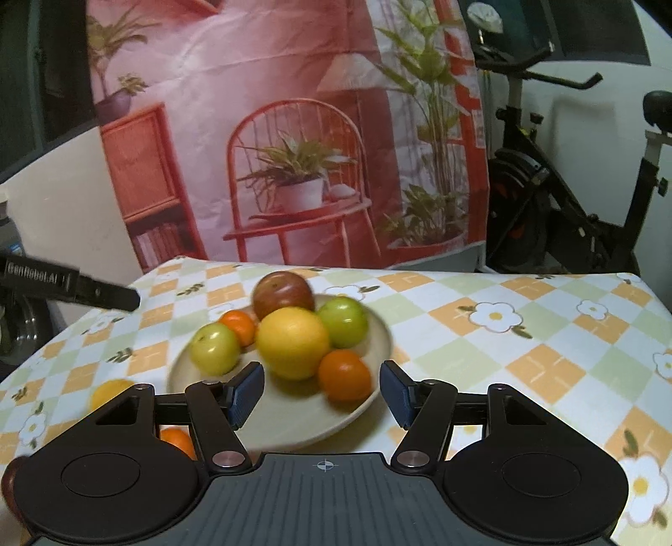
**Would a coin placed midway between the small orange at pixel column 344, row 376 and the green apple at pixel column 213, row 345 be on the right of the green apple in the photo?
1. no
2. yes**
2

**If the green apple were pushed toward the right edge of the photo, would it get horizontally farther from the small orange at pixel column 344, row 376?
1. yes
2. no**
2

